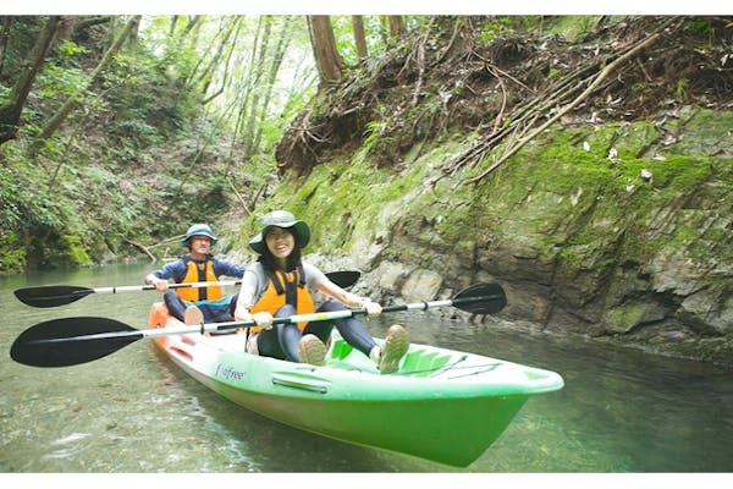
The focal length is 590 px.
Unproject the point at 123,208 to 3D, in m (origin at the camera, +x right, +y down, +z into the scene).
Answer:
(-6.68, -0.99, 16.20)

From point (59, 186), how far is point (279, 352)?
12260 mm

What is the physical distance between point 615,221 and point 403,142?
3.82m

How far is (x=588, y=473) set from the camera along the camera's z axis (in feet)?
8.92

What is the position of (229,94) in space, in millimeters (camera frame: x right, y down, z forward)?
(-5890, -6413, 25219)

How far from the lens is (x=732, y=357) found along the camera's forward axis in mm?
4016

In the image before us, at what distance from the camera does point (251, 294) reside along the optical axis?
3.72 m

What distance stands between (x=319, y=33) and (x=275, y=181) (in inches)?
352

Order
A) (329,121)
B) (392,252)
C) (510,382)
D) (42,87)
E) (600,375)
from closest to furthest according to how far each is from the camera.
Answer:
1. (510,382)
2. (600,375)
3. (392,252)
4. (329,121)
5. (42,87)

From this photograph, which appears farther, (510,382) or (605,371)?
(605,371)

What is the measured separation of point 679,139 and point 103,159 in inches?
642

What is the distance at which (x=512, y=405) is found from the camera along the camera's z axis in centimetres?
245

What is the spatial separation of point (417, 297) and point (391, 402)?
3.81 metres

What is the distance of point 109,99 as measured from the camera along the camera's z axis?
18984mm

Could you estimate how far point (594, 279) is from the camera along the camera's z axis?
4953 millimetres

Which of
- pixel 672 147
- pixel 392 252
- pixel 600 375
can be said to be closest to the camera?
pixel 600 375

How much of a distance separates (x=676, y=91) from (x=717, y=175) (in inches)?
48.4

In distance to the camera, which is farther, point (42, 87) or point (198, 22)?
point (198, 22)

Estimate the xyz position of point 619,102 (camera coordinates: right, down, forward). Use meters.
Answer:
(2.51, -1.41, 5.84)

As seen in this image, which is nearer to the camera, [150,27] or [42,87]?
[42,87]

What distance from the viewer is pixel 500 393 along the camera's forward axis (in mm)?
2381

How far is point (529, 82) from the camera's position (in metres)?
7.12

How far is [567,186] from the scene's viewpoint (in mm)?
5477
